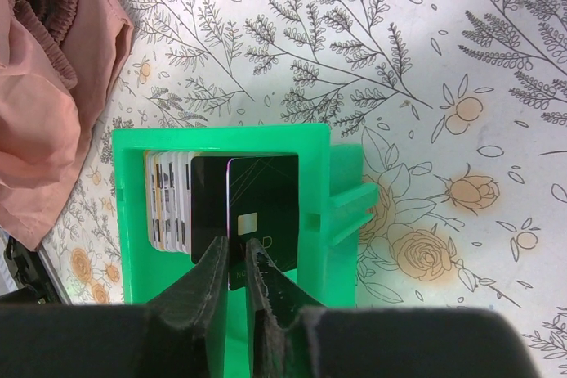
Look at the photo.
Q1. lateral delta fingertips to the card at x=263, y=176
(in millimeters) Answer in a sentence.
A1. Measured sideways from the fingers, the position of the card at x=263, y=176 is 11 mm to the right.

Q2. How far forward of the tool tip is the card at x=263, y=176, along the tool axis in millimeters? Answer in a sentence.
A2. For the fingertips to be even with the card at x=263, y=176, the arm must advance 19 mm.

